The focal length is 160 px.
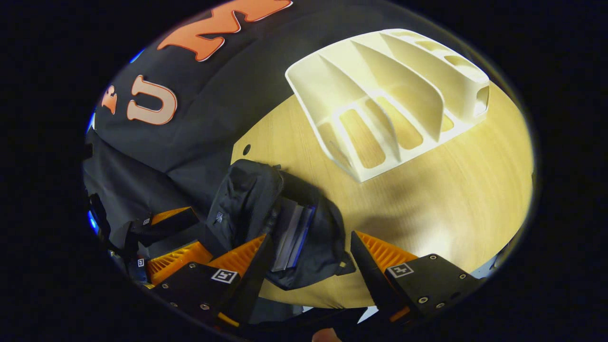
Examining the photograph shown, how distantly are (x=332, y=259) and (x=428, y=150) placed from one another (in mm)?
241

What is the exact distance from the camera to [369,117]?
0.865 feet

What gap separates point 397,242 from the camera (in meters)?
0.164

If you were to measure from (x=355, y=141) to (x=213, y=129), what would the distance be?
57.6cm

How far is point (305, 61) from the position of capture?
196mm

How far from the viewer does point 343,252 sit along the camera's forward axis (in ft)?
0.668

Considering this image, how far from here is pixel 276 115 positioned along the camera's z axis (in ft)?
1.646

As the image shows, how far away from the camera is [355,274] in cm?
17.6

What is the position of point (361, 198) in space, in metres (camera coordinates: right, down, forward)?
(0.088, 0.042, 0.225)

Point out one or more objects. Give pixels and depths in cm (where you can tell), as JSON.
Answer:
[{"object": "schoolbag", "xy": [247, 209]}, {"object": "bookshelf", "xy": [389, 95], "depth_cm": 24.4}]

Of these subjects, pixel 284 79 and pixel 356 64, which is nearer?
pixel 356 64

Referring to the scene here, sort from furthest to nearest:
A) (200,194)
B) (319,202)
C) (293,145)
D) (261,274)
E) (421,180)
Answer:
1. (200,194)
2. (293,145)
3. (319,202)
4. (421,180)
5. (261,274)

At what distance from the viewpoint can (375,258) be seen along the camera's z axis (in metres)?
0.086

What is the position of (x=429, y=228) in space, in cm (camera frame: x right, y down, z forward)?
(16.7, 8.2, 14.2)

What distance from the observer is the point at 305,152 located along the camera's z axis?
13.52 inches

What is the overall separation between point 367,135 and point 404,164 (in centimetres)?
9.6

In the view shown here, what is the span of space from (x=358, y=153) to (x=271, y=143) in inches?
11.08

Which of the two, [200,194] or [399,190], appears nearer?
[399,190]
